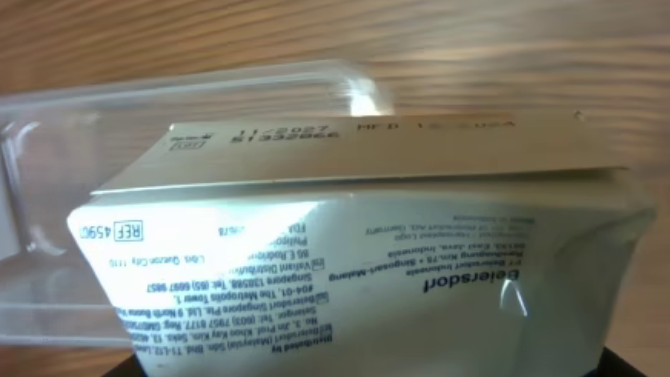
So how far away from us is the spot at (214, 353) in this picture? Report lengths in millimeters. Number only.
66

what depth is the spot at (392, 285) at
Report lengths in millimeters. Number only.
62

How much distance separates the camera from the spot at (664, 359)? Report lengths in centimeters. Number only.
29.0

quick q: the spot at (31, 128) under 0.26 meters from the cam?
nope

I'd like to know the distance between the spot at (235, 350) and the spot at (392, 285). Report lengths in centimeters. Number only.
2.2

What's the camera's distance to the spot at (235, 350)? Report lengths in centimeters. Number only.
6.6

